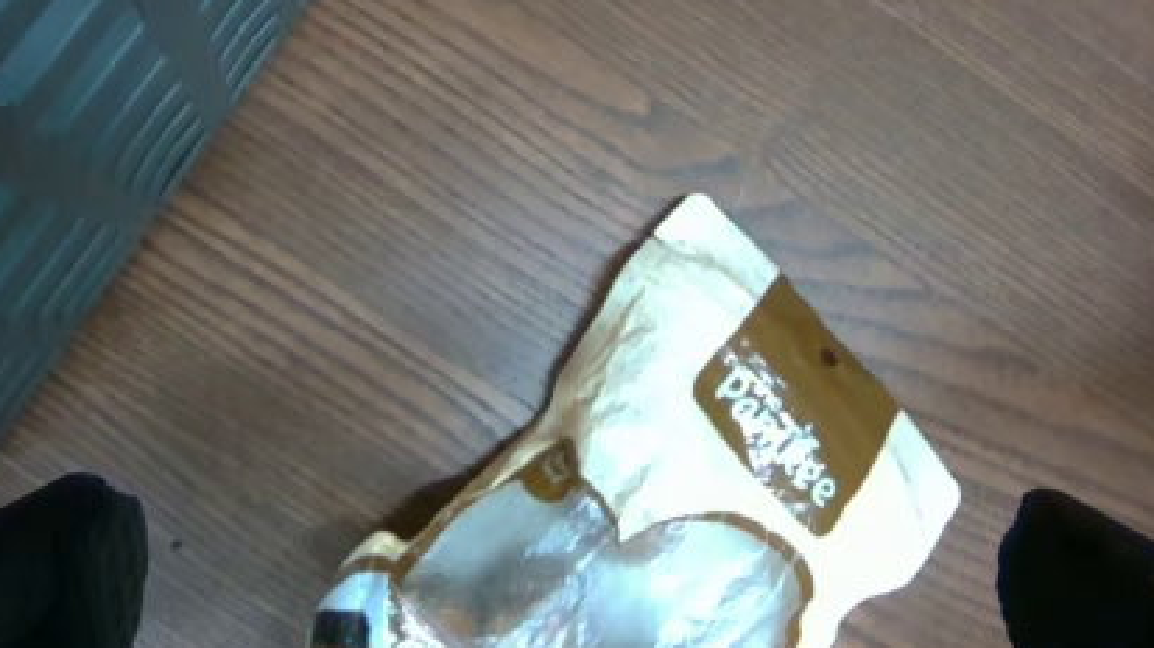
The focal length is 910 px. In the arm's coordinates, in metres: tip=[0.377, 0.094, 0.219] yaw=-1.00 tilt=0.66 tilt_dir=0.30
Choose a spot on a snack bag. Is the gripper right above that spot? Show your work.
Snack bag: pixel (719, 498)
Where the gripper would land: (428, 417)
Gap right in the picture ≈ 0.092 m
Gap up in the picture ≈ -0.023 m
Picture right, in the arm's axes = (cos(yaw), sin(yaw)) = (cos(-1.00), sin(-1.00)) = (0.540, -0.841)
Picture up, in the arm's axes = (-sin(yaw), cos(yaw)) = (0.841, 0.540)
Move = gap right × picture right + gap up × picture up = 0.092 × (0.540, -0.841) + (-0.023) × (0.841, 0.540) = (0.030, -0.090) m
New position = tip + move = (0.377, 0.094) + (0.030, -0.090) = (0.407, 0.004) m
Length of the move = √(0.030² + (-0.090)²) = 0.095 m
Lined up (within 0.02 m)? 0.095 ≥ 0.02, so no
